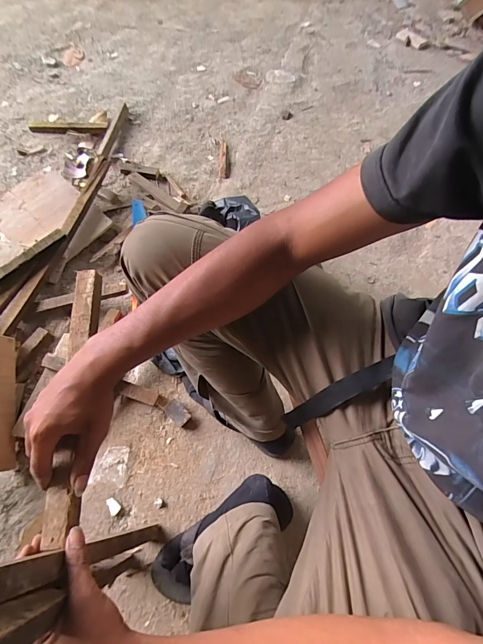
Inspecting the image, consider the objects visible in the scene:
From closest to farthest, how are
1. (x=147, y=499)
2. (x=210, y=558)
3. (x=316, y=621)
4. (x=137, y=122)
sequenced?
(x=316, y=621) < (x=210, y=558) < (x=147, y=499) < (x=137, y=122)

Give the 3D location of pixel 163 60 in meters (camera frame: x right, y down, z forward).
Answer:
(-0.303, -1.019, 1.318)

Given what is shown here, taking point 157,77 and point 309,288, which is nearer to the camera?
point 309,288

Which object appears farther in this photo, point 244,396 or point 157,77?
point 157,77

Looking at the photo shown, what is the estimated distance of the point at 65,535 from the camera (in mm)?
335

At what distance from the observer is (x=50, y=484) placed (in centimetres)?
35.6

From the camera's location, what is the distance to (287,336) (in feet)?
1.307

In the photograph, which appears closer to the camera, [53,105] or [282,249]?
[282,249]

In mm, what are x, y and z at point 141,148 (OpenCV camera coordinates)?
(-332, -578, 1125)

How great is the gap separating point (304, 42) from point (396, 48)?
394 mm

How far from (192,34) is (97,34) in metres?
0.401

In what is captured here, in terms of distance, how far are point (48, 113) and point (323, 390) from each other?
1.356 m

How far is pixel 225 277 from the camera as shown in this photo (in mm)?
351

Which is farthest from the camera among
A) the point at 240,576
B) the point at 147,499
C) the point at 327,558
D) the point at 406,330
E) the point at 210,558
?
the point at 147,499

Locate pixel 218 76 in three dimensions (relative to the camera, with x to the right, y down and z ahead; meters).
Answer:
(-0.088, -0.925, 1.276)

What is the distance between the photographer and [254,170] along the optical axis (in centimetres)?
108.1

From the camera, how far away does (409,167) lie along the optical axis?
0.253 m

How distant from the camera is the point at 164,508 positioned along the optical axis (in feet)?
2.169

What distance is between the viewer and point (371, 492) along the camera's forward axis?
35.2 cm

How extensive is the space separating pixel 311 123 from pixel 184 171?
0.501 meters

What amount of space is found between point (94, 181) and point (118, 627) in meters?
0.960

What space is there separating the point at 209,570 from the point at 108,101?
1429 millimetres

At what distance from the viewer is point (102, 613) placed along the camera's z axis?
0.296 m
